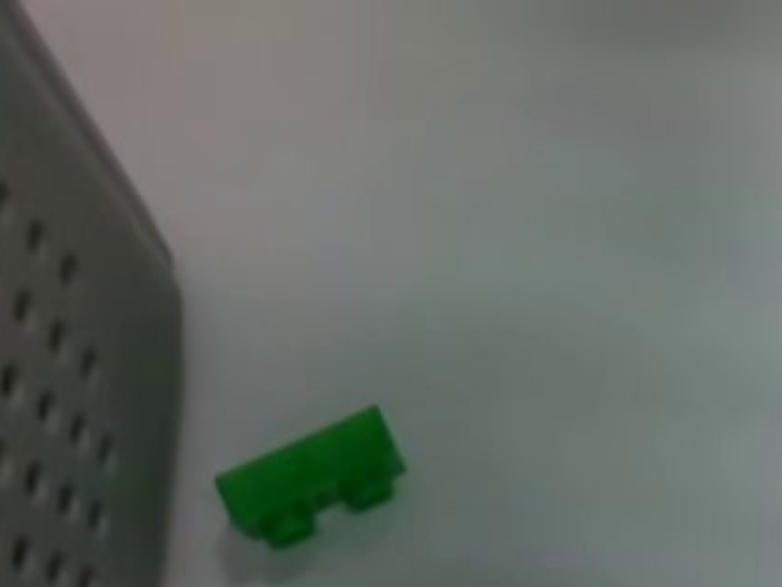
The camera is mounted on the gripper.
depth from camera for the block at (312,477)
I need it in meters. It's about 0.200 meters away.
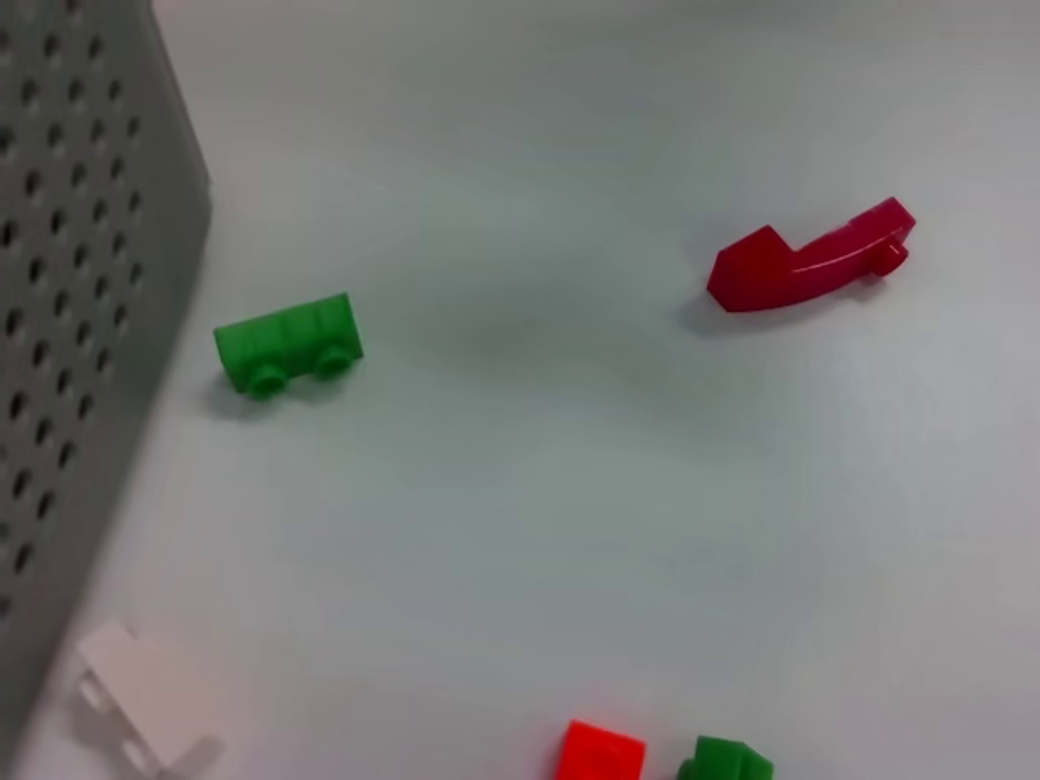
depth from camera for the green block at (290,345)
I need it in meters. It's about 0.225 meters away.
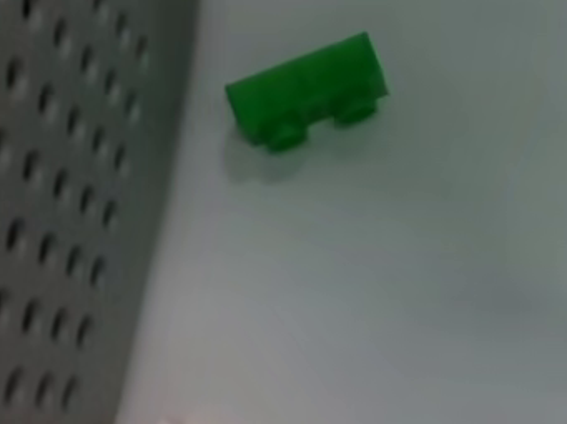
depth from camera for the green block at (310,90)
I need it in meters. It's about 0.205 meters away.
